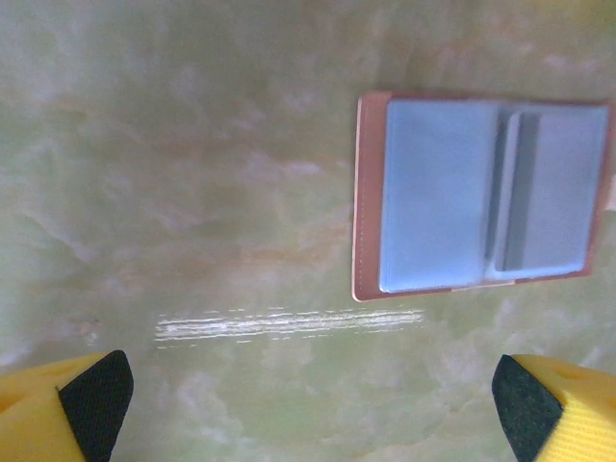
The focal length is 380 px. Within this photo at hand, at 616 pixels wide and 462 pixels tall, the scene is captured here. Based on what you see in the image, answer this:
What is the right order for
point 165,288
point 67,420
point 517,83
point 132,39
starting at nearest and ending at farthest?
point 67,420 < point 132,39 < point 165,288 < point 517,83

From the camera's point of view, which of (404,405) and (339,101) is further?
(404,405)

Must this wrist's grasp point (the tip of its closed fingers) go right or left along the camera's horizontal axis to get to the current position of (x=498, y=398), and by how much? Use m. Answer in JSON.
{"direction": "right", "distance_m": 0.046}

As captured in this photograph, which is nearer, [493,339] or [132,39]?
[132,39]

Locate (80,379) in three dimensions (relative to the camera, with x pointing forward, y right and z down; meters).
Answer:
(0.075, -0.046, 0.030)

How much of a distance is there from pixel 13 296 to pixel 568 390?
198 millimetres

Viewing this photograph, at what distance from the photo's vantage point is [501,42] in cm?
19.5

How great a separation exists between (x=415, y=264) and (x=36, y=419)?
168mm

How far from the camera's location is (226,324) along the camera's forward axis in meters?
0.188

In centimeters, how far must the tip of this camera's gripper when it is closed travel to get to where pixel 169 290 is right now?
10.6

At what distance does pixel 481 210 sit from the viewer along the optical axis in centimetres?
20.0

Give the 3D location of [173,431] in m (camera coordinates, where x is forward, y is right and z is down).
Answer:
(0.193, -0.069, 0.103)

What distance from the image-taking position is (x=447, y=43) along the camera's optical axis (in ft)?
0.615

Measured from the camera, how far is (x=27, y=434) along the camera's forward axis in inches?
2.43

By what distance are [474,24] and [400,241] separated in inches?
4.54

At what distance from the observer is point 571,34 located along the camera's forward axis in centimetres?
20.4

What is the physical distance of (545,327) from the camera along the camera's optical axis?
0.794 feet

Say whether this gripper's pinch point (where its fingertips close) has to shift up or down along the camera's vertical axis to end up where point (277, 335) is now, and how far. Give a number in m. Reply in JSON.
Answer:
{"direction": "down", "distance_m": 0.025}

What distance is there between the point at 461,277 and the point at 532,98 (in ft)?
0.347

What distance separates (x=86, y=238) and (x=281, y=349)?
0.354 ft

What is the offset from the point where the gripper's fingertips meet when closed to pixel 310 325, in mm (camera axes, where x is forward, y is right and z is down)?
(105, 0, 20)

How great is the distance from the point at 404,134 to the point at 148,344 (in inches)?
6.23

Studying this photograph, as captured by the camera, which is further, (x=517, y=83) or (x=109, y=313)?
(x=517, y=83)

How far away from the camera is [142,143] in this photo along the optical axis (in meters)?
0.162

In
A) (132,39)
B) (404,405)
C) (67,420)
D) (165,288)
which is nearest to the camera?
(67,420)

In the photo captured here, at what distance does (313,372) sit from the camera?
0.677 feet

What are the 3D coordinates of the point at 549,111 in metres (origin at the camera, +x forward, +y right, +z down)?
(0.200, 0.129, -0.064)
